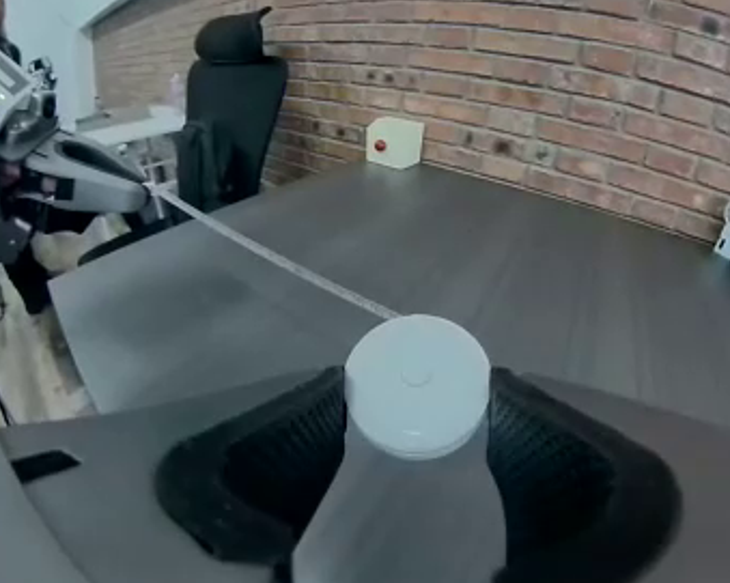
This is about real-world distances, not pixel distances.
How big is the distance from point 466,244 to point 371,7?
706 mm

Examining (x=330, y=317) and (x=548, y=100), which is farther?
(x=548, y=100)

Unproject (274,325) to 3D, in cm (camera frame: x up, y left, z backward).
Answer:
(-3.8, 9.7, -36.0)

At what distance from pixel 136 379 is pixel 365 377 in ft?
0.948

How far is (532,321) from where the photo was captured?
358 millimetres

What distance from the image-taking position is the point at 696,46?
298mm

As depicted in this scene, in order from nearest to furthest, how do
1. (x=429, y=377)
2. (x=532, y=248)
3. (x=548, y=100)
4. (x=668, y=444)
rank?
(x=429, y=377) → (x=668, y=444) → (x=532, y=248) → (x=548, y=100)

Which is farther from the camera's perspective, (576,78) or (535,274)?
(576,78)

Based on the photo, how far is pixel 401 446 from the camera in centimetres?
10.3

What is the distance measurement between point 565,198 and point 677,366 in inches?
19.02

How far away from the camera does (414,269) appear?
43.9cm

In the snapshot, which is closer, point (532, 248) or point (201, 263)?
point (201, 263)

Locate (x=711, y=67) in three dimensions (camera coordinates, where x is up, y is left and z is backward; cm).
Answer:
(38.4, -65.2, -30.1)

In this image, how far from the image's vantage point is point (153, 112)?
1278 millimetres

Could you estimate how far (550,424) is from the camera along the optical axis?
0.234 ft

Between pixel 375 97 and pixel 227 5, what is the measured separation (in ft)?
2.765

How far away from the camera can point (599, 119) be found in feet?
1.631

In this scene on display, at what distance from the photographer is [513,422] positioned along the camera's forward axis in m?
0.085

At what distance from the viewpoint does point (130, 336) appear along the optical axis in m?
0.332

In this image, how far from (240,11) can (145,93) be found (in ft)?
4.144

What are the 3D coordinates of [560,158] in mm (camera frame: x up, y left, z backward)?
(281, -432, -591)

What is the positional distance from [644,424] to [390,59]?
0.891 m

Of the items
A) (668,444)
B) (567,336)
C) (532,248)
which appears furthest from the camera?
(532,248)
